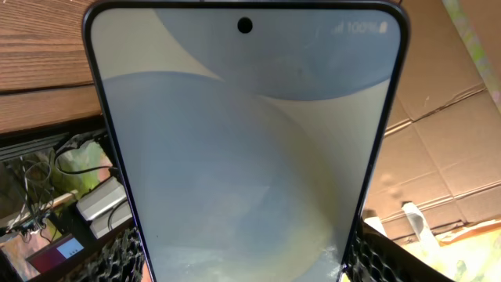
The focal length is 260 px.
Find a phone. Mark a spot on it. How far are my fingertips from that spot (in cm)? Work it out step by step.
Where the fingertips would meet: pixel (248, 231), depth ≈ 9.5 cm
Phone: pixel (246, 86), depth ≈ 6.3 cm
Ahead = object depth - fingertip depth = 6.3 - 9.5 = -3.2 cm
Right of the fingertips ≈ 0.0 cm
Down from the fingertips ≈ -4.7 cm
Straight-line distance = sqrt(ahead^2 + right^2 + down^2) = sqrt((-3.2)^2 + 0.0^2 + (-4.7)^2) = 5.7 cm
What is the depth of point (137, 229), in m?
0.086
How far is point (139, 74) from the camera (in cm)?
6.3
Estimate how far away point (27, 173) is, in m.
1.241
